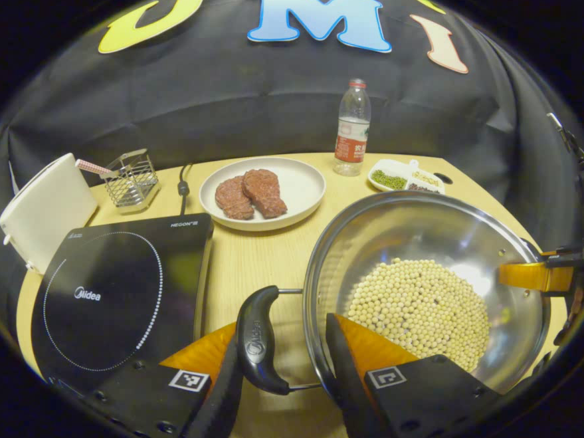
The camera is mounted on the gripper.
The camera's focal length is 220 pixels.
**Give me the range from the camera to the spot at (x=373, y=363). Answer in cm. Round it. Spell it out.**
Seven centimetres.

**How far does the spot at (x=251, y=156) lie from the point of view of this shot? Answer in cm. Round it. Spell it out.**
Fifty-one centimetres.

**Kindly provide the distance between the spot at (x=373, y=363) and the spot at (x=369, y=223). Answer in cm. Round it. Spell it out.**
Fifteen centimetres.

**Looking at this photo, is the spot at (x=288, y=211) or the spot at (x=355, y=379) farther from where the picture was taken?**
The spot at (x=288, y=211).

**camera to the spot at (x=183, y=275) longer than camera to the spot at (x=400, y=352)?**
Yes.

